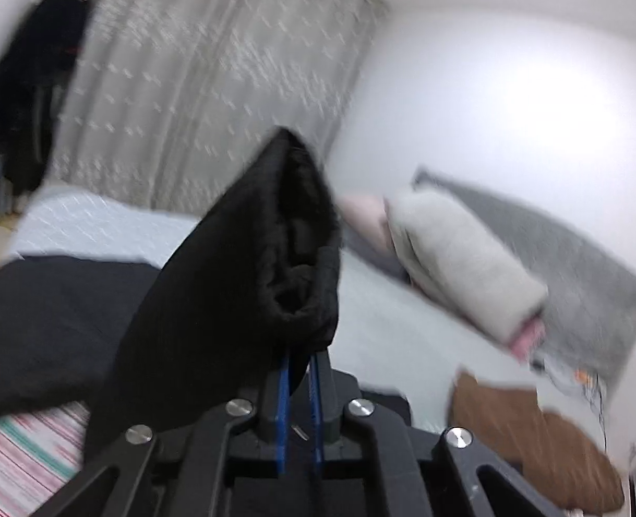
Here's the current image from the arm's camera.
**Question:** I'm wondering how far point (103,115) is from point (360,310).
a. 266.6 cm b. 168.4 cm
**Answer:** b

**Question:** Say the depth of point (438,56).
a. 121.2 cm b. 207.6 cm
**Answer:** b

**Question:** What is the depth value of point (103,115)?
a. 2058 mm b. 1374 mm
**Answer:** b

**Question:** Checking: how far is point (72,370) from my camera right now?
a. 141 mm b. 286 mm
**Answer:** b

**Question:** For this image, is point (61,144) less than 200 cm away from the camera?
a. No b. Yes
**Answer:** b

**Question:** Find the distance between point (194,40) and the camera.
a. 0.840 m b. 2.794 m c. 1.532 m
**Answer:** c

